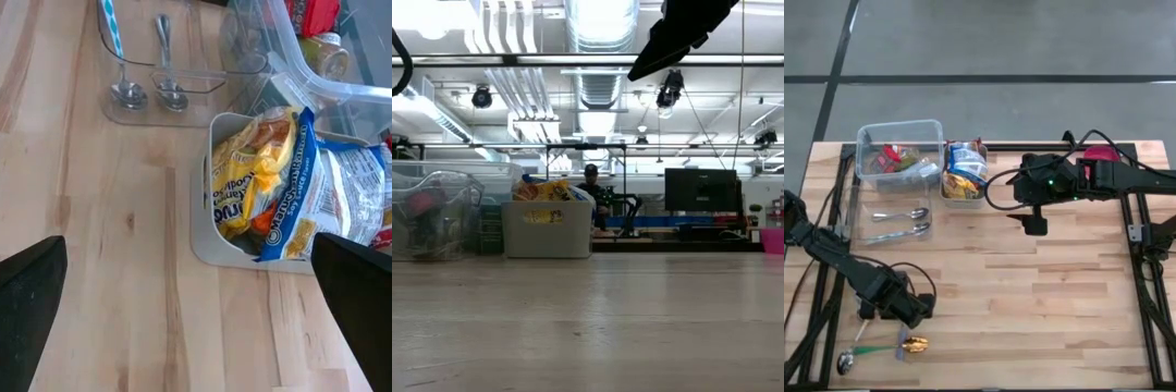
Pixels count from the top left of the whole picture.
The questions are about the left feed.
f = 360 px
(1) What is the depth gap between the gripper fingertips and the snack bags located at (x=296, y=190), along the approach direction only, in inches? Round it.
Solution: 7 inches or so.
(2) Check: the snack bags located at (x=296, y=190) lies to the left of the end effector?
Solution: No.
